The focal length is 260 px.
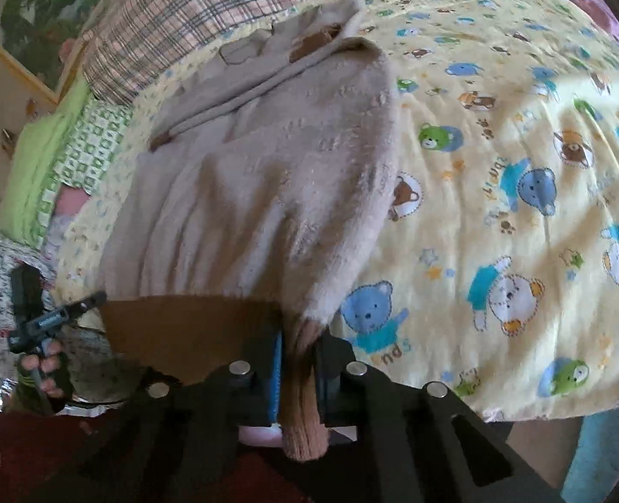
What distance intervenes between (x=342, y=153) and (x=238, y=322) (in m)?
0.11

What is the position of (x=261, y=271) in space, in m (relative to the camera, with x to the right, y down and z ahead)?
(-0.024, 0.010, 0.133)

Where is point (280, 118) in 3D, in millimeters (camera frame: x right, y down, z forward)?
(-24, -117, 211)

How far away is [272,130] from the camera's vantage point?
0.20 m

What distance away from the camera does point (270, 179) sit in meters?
0.16

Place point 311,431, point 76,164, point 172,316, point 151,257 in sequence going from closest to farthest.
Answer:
point 311,431 < point 172,316 < point 151,257 < point 76,164

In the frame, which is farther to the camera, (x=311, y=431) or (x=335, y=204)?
(x=335, y=204)

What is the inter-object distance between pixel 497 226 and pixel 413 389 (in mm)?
78

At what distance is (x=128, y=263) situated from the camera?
0.28m

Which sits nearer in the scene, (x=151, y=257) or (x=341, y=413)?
(x=341, y=413)

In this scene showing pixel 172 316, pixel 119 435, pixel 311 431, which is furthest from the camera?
pixel 172 316

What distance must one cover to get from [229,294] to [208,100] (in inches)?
13.20

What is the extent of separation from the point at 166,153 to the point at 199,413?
430 millimetres

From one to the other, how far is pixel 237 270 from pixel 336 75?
20.5 centimetres

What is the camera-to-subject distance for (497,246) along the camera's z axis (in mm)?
93

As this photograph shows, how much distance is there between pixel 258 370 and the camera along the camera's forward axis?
77 mm

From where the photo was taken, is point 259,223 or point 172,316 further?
point 172,316

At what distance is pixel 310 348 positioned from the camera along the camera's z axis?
0.10 m

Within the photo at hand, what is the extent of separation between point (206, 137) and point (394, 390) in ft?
1.21

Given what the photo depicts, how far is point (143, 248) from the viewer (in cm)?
26.6

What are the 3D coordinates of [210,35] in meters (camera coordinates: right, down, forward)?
(-0.252, -0.570, 0.486)

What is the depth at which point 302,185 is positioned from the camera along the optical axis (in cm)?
14.0

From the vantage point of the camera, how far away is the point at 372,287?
0.12m
